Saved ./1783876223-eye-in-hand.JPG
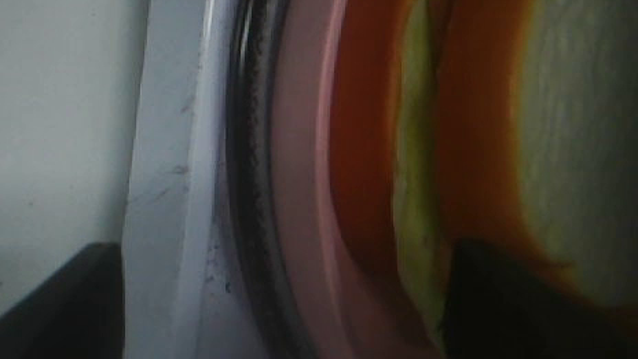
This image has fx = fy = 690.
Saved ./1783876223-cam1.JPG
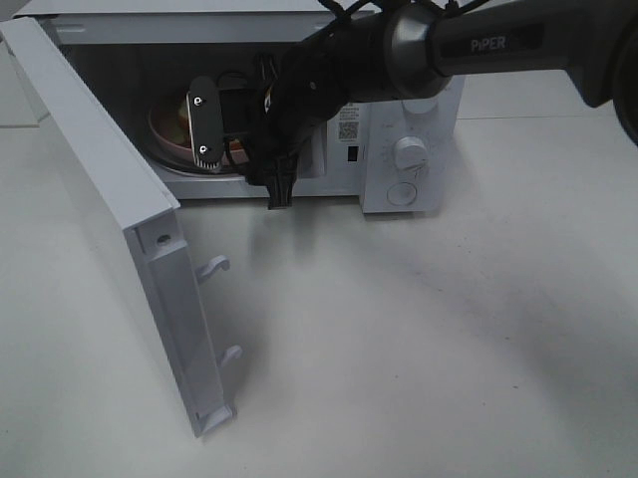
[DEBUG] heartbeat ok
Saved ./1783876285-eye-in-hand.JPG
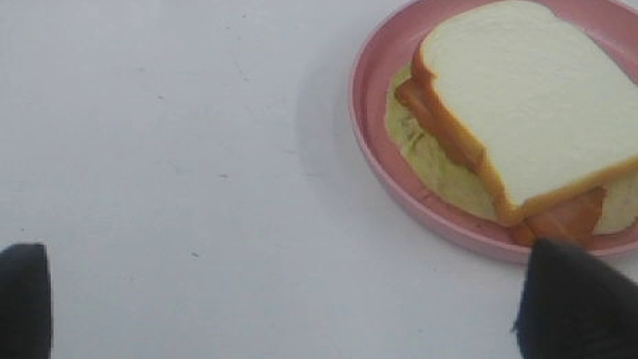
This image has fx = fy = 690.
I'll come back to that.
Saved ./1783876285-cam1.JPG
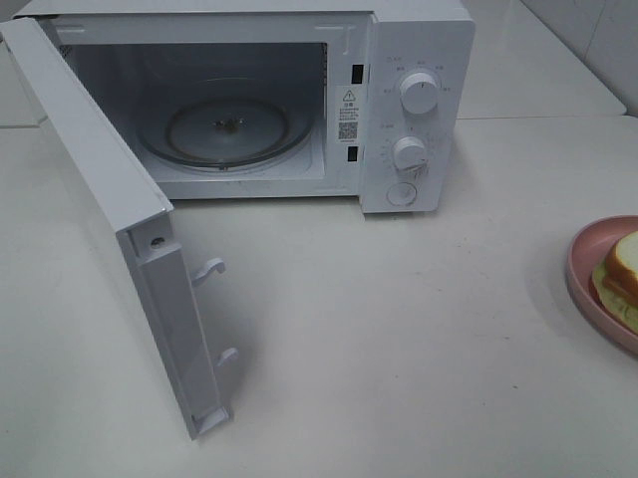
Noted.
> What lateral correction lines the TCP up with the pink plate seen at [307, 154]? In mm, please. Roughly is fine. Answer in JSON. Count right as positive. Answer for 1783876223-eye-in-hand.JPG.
{"right_mm": 5}
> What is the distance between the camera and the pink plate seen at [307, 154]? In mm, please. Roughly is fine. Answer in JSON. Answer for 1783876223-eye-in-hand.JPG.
{"estimate_mm": 144}
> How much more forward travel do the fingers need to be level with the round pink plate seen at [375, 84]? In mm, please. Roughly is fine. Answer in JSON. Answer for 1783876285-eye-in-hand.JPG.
{"estimate_mm": 318}
